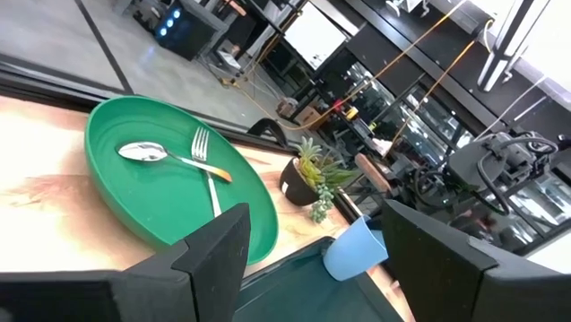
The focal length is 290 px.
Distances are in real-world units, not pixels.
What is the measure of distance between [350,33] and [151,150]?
5.199 metres

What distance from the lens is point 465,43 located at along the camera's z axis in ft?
14.566

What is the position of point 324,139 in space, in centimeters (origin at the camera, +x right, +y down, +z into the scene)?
(70.0, -38.1, 516.9)

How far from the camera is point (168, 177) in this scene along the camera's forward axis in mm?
362

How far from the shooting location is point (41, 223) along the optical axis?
219 millimetres

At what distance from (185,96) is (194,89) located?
0.318m

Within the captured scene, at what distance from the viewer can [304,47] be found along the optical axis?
5.008 meters

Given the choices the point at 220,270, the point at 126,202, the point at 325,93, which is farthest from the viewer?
the point at 325,93

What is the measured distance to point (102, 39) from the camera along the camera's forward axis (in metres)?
2.332

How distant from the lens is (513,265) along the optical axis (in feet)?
0.194

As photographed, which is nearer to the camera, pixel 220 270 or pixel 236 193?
pixel 220 270

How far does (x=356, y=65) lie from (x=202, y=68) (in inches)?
99.09

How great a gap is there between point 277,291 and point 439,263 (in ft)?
1.071

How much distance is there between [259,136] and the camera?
69.2 centimetres

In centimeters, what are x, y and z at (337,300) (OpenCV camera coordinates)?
(8.1, 21.7, 44.9)

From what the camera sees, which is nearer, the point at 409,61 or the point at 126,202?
the point at 126,202

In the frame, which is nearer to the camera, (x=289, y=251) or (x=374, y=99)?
(x=289, y=251)

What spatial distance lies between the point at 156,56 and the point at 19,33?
124.4 cm

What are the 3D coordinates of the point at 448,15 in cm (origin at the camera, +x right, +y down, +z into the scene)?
(254.1, -226.3, 447.4)

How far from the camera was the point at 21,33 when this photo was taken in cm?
169.1

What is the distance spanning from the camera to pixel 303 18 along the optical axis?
4.969 m

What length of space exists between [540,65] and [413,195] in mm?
4664

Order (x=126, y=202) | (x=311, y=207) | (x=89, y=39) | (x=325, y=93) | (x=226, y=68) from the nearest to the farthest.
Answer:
(x=126, y=202) → (x=311, y=207) → (x=89, y=39) → (x=226, y=68) → (x=325, y=93)
